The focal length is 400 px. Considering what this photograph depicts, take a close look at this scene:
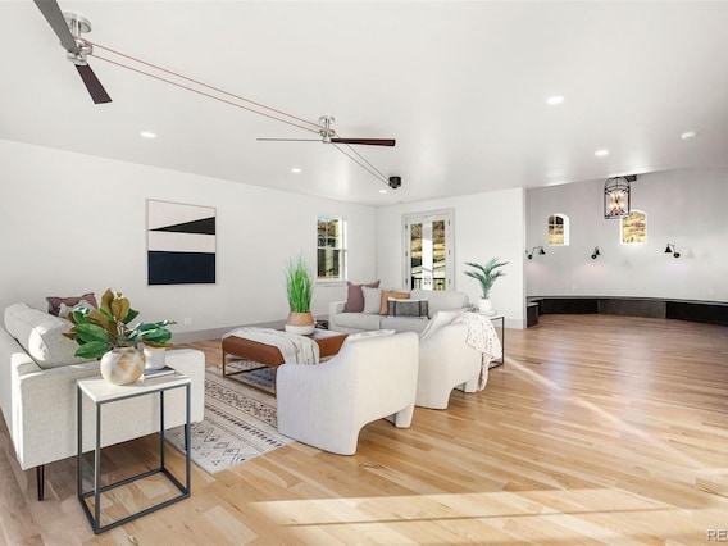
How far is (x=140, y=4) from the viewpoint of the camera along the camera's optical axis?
7.57ft

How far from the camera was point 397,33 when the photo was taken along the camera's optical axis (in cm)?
252

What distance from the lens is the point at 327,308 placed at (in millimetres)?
8498

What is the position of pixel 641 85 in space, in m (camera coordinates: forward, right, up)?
(3.16, 2.27, 1.53)

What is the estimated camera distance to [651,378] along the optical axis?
4.17 m

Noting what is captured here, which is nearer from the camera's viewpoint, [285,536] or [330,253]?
[285,536]

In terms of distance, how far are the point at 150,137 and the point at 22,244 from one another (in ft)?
6.70

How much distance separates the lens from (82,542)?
1.78 m

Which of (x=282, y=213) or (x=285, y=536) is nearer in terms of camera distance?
(x=285, y=536)

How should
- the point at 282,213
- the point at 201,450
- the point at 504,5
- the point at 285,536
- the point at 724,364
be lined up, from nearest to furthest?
1. the point at 285,536
2. the point at 504,5
3. the point at 201,450
4. the point at 724,364
5. the point at 282,213

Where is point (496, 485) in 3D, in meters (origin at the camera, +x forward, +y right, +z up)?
(2.16, 0.73, -1.17)

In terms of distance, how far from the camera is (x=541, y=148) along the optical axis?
491cm

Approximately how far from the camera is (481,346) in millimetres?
3527

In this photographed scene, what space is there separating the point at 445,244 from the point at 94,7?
7095mm

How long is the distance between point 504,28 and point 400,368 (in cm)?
228

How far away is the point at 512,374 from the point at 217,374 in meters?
3.26

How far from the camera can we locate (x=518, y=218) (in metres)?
7.43

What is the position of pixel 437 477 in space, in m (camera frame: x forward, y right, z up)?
(2.26, 0.43, -1.17)

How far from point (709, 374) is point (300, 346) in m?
4.47

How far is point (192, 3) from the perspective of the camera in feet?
7.49

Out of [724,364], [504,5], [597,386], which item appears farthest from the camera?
[724,364]

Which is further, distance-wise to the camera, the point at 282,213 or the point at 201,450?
the point at 282,213

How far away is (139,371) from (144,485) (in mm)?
748
